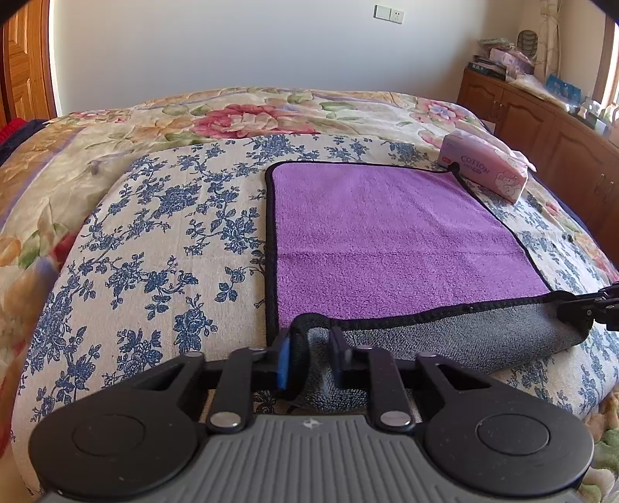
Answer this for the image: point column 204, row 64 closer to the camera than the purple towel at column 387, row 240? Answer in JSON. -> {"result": false}
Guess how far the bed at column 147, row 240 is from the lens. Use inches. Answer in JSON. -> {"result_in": 9.5}
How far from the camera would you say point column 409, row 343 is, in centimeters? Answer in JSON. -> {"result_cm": 16.3}
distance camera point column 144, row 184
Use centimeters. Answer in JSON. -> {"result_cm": 31.9}
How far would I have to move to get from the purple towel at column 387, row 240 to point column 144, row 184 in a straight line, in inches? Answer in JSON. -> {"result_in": 12.0}
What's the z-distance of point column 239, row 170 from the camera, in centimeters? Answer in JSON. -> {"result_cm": 35.4}
